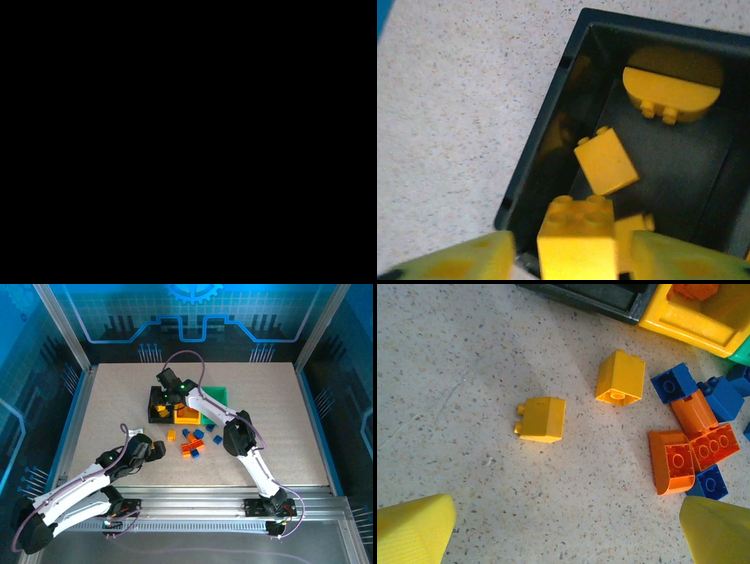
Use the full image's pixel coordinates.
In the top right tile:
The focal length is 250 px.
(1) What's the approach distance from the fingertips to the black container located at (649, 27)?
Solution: 7.8 centimetres
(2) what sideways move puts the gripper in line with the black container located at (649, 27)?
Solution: 4.2 centimetres to the right
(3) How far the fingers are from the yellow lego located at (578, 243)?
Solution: 0.3 centimetres
